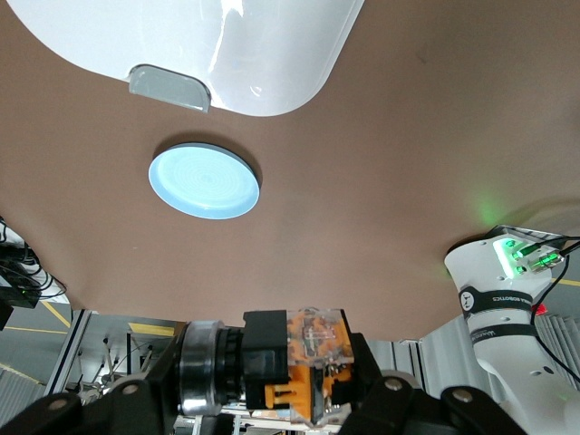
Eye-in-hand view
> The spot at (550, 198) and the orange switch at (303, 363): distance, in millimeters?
It comes to 689 mm.
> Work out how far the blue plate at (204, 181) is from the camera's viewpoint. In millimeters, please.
I'd estimate 619 mm.
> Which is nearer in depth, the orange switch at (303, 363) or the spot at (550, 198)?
The orange switch at (303, 363), by the look of it.
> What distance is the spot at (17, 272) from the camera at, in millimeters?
About 904 mm from the camera.
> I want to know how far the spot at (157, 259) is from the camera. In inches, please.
The camera is 34.3 in from the spot at (157, 259).
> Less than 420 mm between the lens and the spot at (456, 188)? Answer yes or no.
no
